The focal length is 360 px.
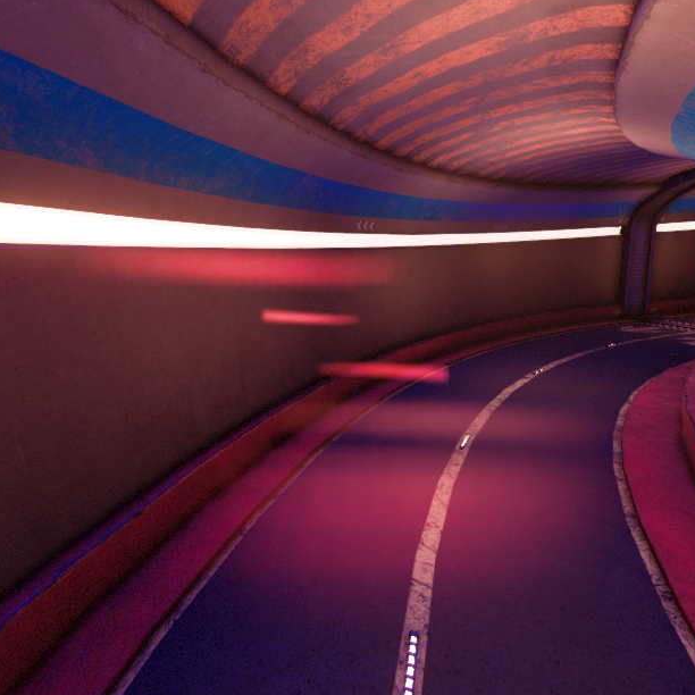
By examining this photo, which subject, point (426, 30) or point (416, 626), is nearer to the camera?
point (416, 626)

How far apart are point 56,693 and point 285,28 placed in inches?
522

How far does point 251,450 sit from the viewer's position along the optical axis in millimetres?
13144

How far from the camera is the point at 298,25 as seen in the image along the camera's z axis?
24.7 ft

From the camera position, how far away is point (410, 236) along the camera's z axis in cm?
2375

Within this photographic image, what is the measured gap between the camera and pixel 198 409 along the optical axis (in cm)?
1153

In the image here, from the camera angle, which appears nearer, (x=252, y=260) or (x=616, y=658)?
(x=616, y=658)

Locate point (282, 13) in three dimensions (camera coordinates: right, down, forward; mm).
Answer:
(-1308, -6671, 7091)

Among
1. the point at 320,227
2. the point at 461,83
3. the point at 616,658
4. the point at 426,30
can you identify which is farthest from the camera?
the point at 320,227

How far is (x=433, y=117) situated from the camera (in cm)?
1331

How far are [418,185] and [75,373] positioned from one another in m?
17.5

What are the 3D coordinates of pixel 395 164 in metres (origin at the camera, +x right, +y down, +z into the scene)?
(2.16, -8.30, 16.28)

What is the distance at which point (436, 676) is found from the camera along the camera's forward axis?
6341 mm

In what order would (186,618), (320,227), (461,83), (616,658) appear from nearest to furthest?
(616,658) → (186,618) → (461,83) → (320,227)

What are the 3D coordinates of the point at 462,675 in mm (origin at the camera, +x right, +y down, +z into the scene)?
(1957, 5578, 6340)

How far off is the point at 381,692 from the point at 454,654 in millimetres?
1473

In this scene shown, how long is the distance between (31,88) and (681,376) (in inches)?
1042

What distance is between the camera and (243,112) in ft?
29.5

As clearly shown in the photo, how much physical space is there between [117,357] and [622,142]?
23980 mm

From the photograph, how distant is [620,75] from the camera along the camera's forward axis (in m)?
8.97

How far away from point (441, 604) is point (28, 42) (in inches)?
477

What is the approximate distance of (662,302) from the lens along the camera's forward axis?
34737mm

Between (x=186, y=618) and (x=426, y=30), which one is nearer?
(x=186, y=618)
